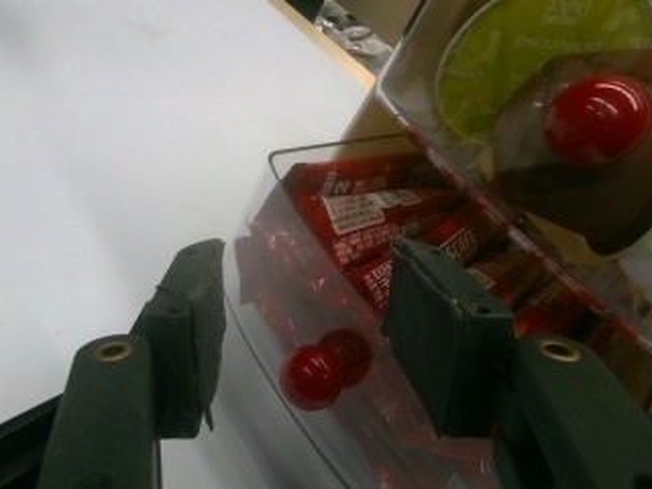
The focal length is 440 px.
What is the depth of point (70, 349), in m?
0.16
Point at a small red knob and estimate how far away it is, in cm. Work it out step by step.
Pixel: (602, 109)
Edges: (599, 76), (599, 166)
Apparent span = 166 - 76 = 90 px
Real span ~ 1.7 cm
Depth = focal length * real span / apparent span = 440 * 1.7 / 90 = 8.3 cm
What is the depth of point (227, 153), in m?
0.27
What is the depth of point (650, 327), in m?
0.11
